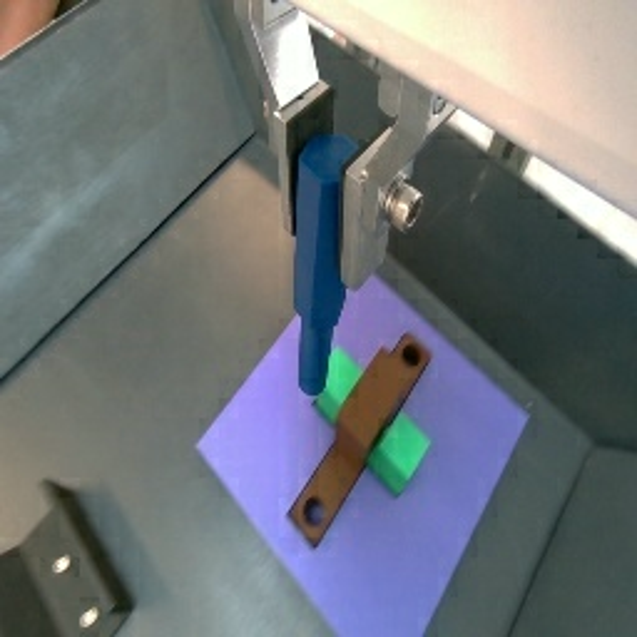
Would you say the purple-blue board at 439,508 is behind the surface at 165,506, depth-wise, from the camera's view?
No

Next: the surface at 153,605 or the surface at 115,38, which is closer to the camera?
surface at 153,605

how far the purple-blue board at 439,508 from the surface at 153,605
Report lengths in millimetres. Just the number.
282

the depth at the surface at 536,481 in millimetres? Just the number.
406

